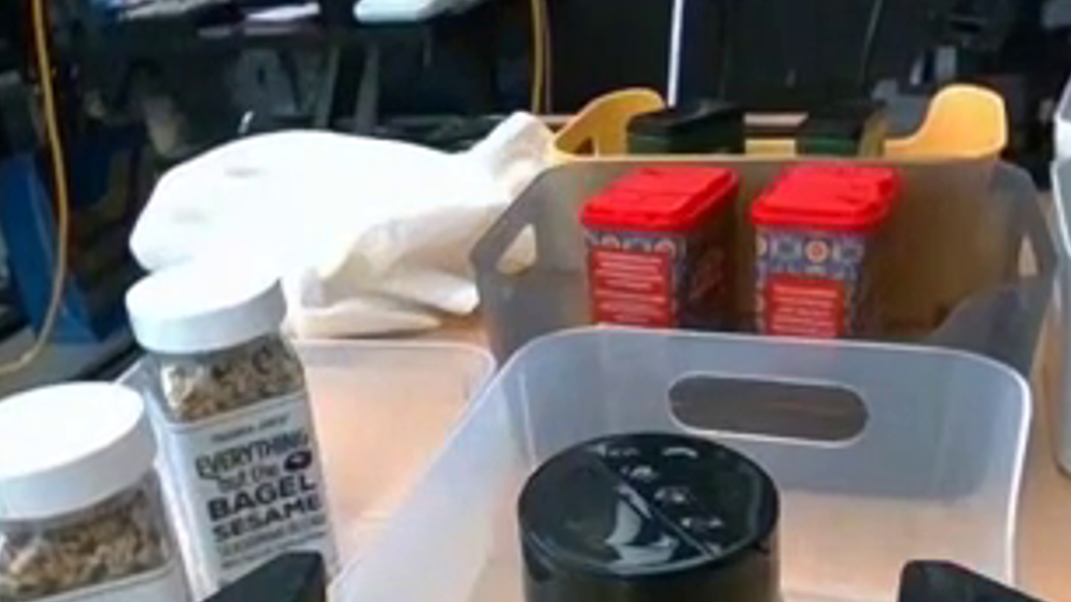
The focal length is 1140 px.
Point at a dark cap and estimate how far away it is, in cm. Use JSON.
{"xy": [649, 509], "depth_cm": 19.0}
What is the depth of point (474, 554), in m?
0.34
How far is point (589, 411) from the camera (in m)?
0.35
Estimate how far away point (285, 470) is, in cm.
34.4
